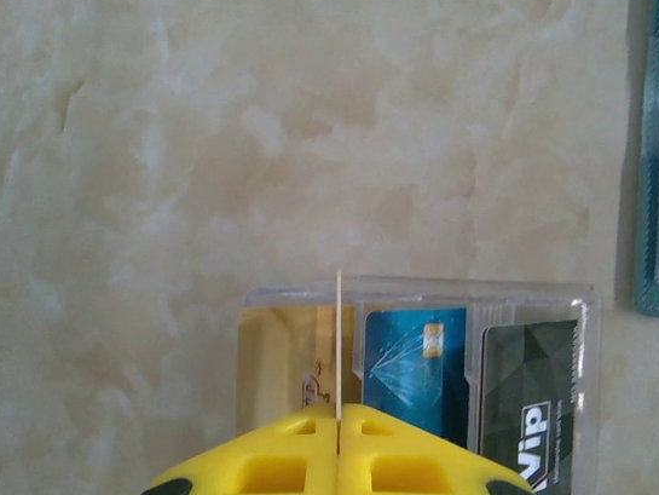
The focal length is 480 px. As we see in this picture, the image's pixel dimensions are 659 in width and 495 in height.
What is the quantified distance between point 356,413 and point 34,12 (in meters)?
0.262

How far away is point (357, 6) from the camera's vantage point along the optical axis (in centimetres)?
20.2

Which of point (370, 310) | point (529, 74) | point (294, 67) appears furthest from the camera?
point (294, 67)

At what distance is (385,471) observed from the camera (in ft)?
0.230

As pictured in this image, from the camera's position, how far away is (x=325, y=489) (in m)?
0.061

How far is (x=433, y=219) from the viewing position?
0.193 metres

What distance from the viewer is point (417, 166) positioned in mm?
195

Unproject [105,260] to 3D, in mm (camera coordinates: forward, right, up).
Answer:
(228, -107, -6)

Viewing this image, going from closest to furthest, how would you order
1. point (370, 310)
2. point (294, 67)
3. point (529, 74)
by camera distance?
point (370, 310), point (529, 74), point (294, 67)

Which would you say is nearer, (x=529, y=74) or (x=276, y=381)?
(x=276, y=381)

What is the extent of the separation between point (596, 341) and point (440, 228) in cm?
7.3

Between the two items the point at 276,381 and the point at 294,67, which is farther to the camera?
the point at 294,67

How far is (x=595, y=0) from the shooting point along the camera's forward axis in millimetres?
180

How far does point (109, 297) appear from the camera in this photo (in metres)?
0.227

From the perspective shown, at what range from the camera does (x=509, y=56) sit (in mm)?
187

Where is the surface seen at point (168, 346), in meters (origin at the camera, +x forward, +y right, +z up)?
(0.219, -0.074, -0.046)

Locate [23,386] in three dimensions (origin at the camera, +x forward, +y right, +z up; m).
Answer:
(0.238, -0.154, -0.070)

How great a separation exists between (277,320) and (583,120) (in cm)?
13.8

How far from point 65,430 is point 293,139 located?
179mm

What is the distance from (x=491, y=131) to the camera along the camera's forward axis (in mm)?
188

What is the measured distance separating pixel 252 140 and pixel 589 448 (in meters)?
0.184

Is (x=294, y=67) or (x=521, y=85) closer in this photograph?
(x=521, y=85)

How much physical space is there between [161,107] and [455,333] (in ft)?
0.542
